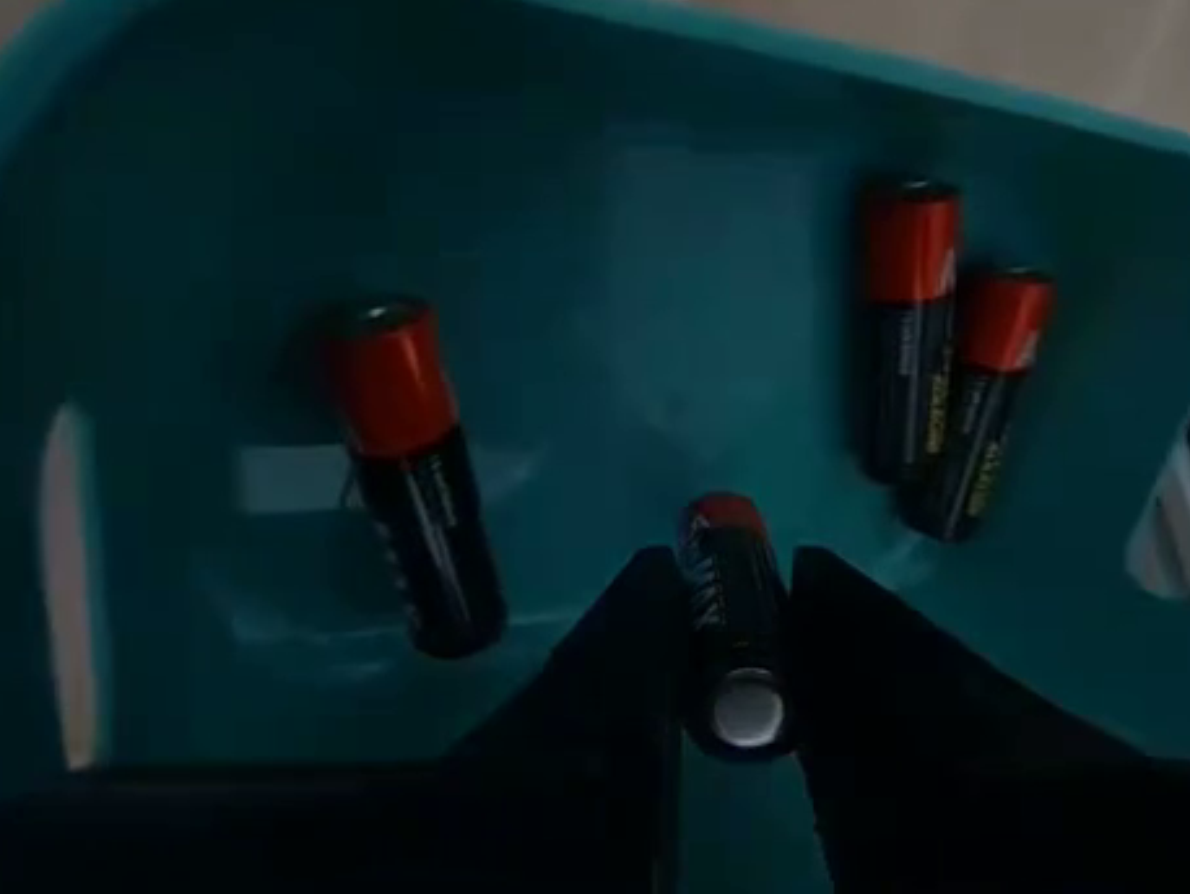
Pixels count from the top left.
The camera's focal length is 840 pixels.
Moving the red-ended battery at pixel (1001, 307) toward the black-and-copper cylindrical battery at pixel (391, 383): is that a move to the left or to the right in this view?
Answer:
left
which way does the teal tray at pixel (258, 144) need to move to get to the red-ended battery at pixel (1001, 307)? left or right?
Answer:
right
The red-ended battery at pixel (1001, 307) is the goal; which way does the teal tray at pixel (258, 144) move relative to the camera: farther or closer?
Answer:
farther
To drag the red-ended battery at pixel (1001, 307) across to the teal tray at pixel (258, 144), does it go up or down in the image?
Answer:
up
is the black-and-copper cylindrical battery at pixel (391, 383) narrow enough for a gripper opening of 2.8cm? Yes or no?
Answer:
yes
